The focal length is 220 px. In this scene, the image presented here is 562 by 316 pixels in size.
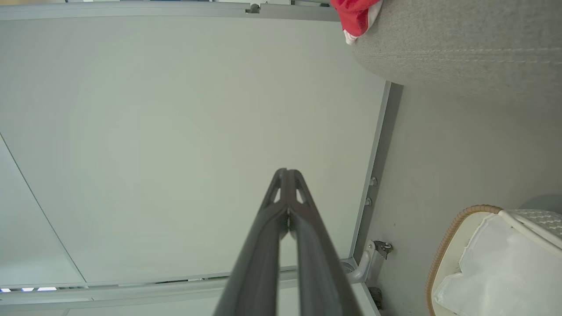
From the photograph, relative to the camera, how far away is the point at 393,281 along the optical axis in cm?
79.2

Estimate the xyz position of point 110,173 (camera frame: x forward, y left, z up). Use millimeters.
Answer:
(699, 562, -53)

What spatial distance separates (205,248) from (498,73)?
0.981 metres

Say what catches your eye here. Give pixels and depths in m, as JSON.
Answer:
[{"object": "clothing", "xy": [353, 15], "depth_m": 0.245}, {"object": "seat", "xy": [461, 44], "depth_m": 0.159}]

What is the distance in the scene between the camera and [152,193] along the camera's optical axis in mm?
748

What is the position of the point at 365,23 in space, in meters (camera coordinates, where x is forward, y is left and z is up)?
(0.245, -0.098, 0.155)

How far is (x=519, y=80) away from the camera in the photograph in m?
0.138

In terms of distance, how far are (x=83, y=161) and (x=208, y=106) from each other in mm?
450

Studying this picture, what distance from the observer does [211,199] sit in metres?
0.786

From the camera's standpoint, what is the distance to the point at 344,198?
84.7cm

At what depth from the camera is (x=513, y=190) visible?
1.297 ft

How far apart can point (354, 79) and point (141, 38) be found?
603 millimetres

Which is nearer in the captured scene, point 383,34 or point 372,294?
point 383,34

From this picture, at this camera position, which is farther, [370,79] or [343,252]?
[343,252]

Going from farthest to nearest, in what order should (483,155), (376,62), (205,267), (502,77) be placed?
(205,267) > (483,155) > (376,62) > (502,77)

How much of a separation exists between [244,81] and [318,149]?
1.072 feet

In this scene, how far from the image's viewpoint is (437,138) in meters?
0.572

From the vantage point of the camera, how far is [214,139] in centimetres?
69.2
